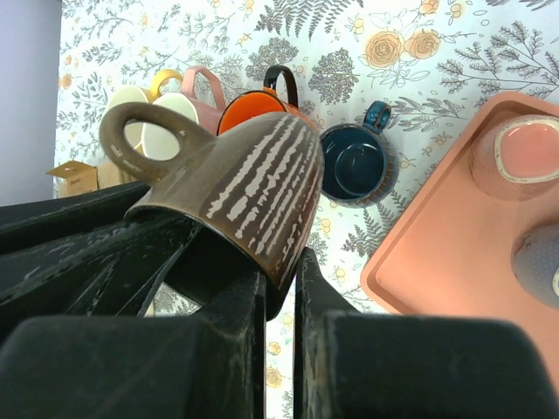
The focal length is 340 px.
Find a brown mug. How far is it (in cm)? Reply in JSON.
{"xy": [247, 182], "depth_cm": 11.6}
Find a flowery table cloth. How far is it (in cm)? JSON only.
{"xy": [431, 57], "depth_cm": 34.4}
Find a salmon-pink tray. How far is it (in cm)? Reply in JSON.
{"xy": [441, 264], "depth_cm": 33.2}
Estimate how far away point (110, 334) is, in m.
0.033
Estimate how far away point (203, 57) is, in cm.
47.6
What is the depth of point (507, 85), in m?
0.316
